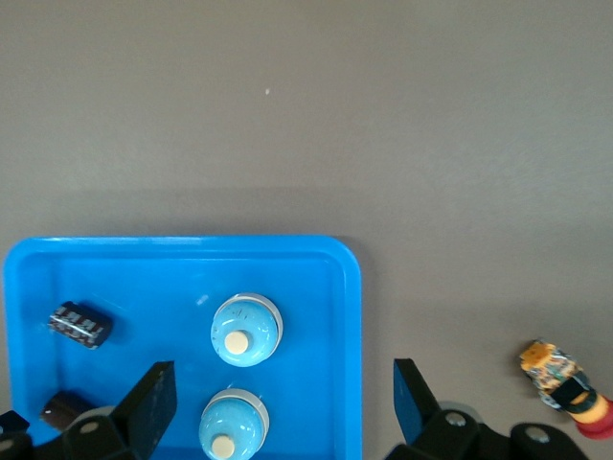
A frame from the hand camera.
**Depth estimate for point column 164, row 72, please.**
34.3 centimeters

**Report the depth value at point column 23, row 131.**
36.2 centimeters

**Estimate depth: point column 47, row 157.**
36.2 centimeters

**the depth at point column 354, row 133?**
32.9 centimeters

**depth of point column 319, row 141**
33.3 centimeters

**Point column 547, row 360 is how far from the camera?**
30.1 centimeters

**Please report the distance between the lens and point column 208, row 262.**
35.0 centimeters

